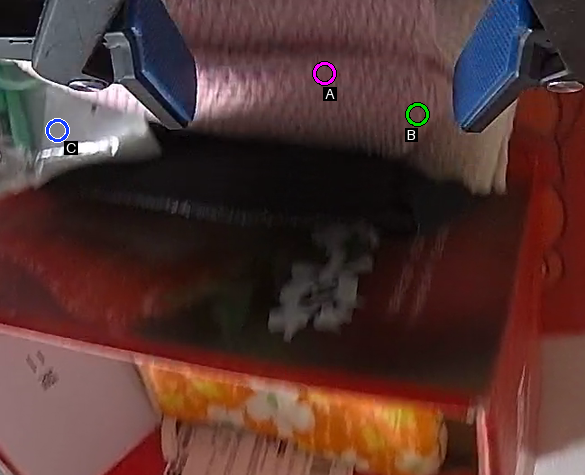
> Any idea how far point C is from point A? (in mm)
124 millimetres
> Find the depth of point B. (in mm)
200 millimetres
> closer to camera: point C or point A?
point A
